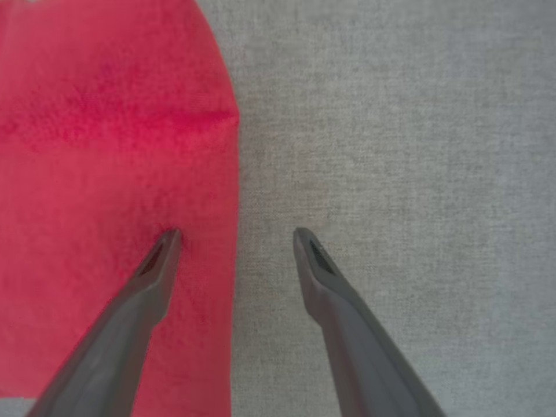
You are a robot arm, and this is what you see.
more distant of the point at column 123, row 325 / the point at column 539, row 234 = point at column 539, row 234
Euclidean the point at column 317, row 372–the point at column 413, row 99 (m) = 0.120
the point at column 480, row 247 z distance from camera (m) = 0.123
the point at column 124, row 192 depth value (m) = 0.105
